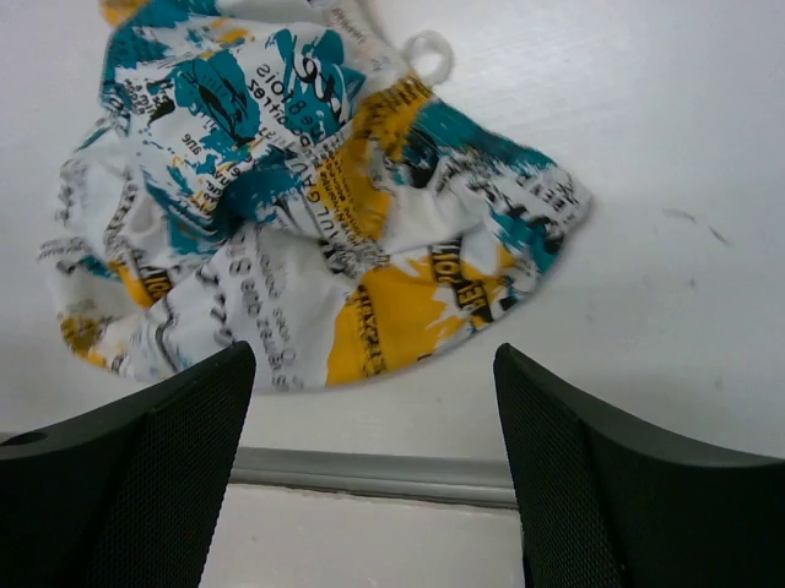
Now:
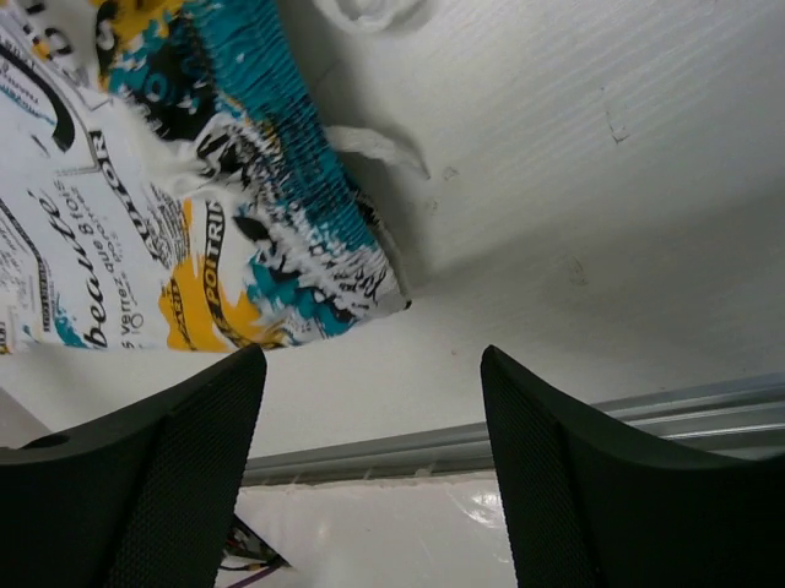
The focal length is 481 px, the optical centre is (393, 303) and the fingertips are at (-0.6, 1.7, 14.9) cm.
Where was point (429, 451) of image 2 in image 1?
[362, 481]
